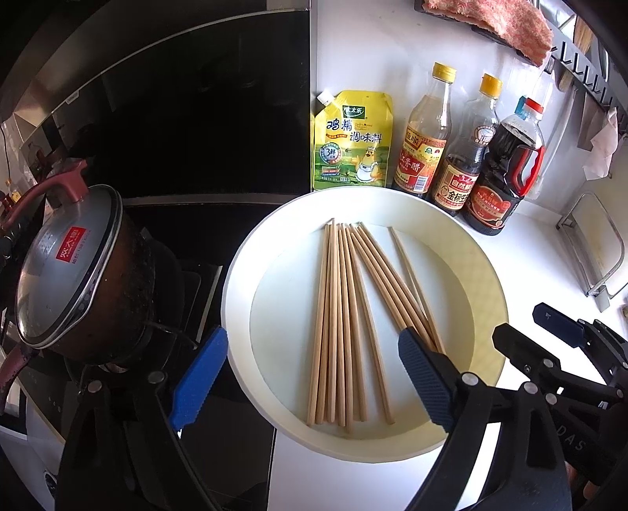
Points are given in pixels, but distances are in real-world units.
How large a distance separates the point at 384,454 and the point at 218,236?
34.0cm

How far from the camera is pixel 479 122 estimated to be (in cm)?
22.8

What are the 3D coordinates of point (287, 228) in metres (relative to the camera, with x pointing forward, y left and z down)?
(0.283, 0.031, -0.041)

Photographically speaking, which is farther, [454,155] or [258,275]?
[454,155]

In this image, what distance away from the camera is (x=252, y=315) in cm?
24.9

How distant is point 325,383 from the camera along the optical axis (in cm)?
20.9

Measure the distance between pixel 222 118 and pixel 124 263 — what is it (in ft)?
0.741

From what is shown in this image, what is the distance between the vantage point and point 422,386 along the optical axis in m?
0.079

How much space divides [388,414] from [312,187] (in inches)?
13.31

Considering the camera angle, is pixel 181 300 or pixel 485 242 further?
pixel 485 242

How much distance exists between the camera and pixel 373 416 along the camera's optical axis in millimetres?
191

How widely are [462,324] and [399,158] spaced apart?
0.260 m

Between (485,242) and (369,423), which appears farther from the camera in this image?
(485,242)

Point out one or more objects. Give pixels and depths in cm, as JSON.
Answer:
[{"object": "white plate", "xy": [482, 275], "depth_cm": 23.3}]

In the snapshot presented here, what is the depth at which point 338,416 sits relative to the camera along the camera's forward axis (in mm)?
192

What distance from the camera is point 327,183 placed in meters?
0.391

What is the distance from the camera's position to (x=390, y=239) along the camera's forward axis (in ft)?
1.014

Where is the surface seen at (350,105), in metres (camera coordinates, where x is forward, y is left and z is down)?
(0.312, -0.057, -0.243)
